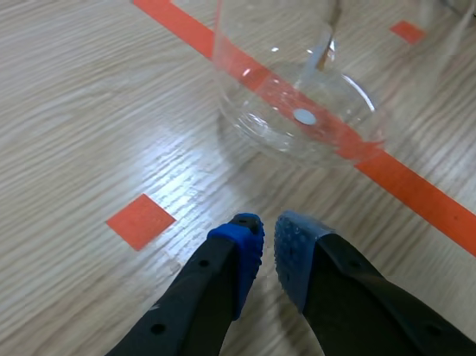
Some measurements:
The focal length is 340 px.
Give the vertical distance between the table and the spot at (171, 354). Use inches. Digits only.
2.2
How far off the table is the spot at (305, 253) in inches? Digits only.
1.1
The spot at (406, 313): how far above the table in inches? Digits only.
2.2
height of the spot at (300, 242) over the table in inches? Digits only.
1.1
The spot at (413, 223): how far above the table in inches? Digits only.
0.0
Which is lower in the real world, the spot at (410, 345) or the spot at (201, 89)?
spot at (201, 89)
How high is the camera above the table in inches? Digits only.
4.9
